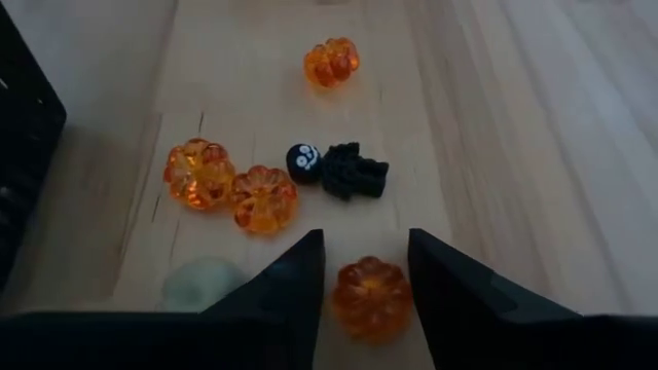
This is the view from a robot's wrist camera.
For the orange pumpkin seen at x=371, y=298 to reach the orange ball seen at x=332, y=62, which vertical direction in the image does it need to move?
up
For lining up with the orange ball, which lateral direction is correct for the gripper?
left
